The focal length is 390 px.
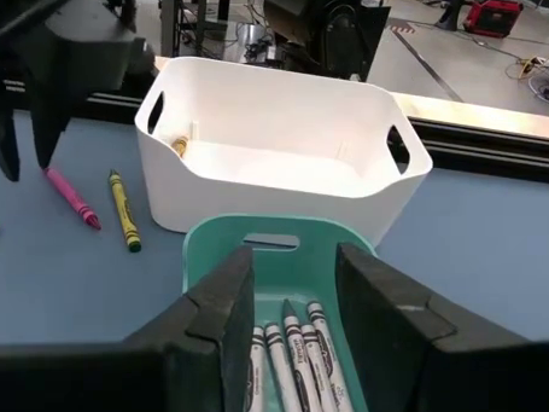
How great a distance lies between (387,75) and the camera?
297.1cm

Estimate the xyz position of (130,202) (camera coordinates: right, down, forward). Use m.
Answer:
(-0.111, -0.003, 0.297)

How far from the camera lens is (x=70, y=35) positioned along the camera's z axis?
0.600 feet

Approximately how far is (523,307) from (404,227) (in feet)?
0.327

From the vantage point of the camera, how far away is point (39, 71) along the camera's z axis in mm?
199

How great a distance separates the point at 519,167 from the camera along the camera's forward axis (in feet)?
1.420

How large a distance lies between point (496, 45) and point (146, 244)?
470.4 cm

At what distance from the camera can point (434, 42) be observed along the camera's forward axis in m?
3.867

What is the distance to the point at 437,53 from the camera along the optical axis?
141.92 inches

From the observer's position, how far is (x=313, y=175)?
1.202ft

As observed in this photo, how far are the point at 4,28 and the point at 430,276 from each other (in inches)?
12.26

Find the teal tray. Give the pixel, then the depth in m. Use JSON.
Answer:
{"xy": [269, 241], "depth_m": 0.234}

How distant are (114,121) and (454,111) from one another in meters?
0.446

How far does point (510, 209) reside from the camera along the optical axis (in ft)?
1.278

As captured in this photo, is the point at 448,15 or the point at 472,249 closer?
the point at 472,249

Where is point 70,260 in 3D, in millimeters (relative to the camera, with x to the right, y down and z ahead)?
(-132, 35, 246)

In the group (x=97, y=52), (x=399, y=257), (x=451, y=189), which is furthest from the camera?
(x=451, y=189)

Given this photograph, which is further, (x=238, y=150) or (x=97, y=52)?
(x=238, y=150)
